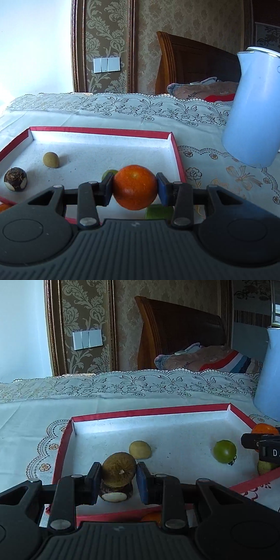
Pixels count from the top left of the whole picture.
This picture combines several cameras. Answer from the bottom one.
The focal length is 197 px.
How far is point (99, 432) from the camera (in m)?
0.336
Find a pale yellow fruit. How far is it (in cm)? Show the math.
Position in the image: (139, 449)
Endpoints: (129, 449), (151, 449)
Span in the image = 151 − 129 = 22 px
Real span ≈ 3.1 cm
Depth = focal length × real span / span in the image = 197 × 3.1 / 22 = 27.8 cm
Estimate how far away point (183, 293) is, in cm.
147.8
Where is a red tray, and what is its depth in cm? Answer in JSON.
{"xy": [147, 411], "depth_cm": 33.9}
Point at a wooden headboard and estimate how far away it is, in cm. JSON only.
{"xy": [178, 332], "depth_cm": 136.7}
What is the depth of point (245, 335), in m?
2.755
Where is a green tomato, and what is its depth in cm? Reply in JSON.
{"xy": [224, 451], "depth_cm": 24.2}
